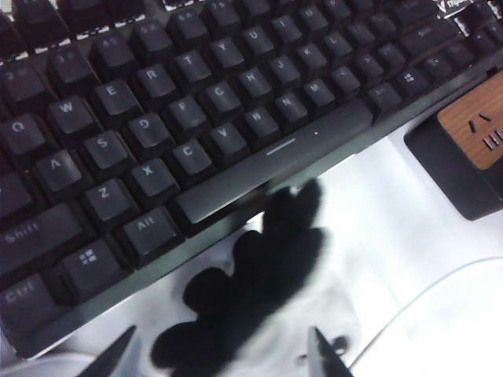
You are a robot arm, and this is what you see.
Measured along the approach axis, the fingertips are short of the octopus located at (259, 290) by 6.8 cm.
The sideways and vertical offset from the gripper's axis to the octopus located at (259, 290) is 0.9 cm right and 5.3 cm down.
